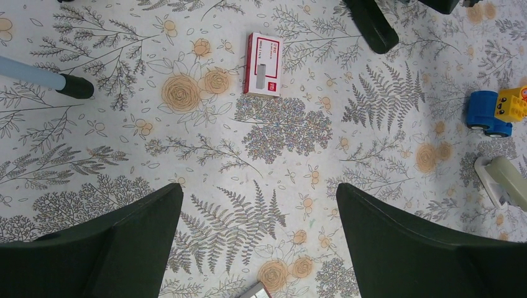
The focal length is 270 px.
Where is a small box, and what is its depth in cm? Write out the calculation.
Pixel: (262, 64)
Edges: (261, 96), (266, 35)
Span in the image = sqrt((266 - 261)**2 + (96 - 35)**2) = 61 px
Actual span ~ 6.9 cm
Distance = focal length * actual span / span in the image = 270 * 6.9 / 61 = 30.5 cm
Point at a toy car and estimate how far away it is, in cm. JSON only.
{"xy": [494, 113], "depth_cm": 40.5}
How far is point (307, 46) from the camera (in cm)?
33.5
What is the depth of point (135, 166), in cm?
27.0
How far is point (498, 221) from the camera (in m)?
0.471
